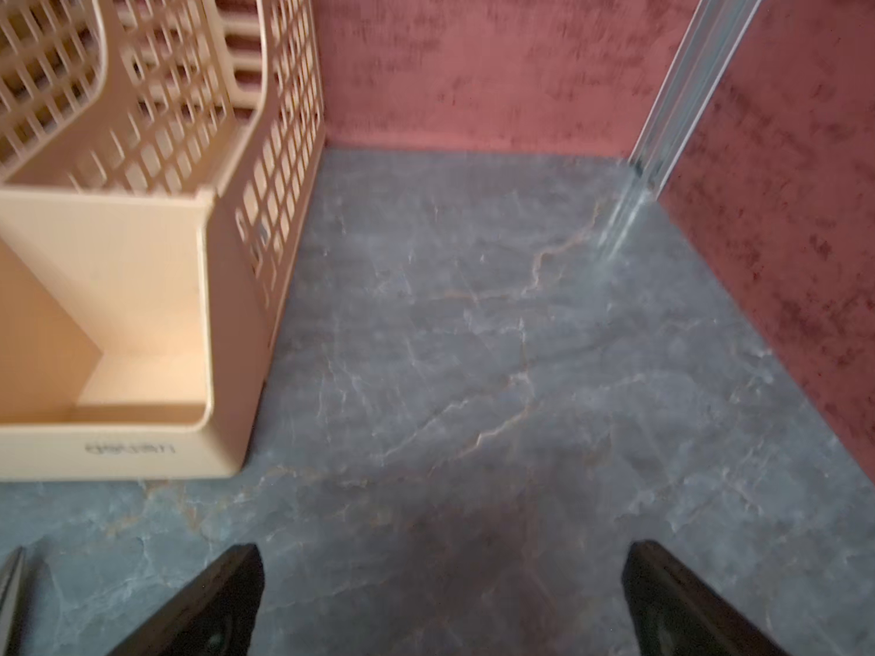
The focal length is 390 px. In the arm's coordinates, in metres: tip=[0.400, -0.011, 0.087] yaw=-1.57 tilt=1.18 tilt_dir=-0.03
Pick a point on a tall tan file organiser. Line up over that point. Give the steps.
Tall tan file organiser: pixel (66, 304)
Going straight down, the gripper lands at: (426, 624)
Error right in the image: about -0.160 m
Error up in the image: about 0.098 m
Image right, in the arm's axes = (cos(yaw), sin(yaw)) = (cos(-1.57), sin(-1.57)) = (0.001, -1.000)
Image up, in the arm's axes = (-sin(yaw), cos(yaw)) = (1.000, 0.001)
Move = error right * image right + error up * image up = -0.160 * (0.001, -1.000) + 0.098 * (1.000, 0.001) = (0.098, 0.160) m
New position = tip + move = (0.400, -0.011) + (0.098, 0.160) = (0.498, 0.149) m
Distance to move = sqrt(0.098^2 + 0.160^2) = 0.188 m
Already lined up (within 0.02 m)? 0.188 >= 0.02, so no
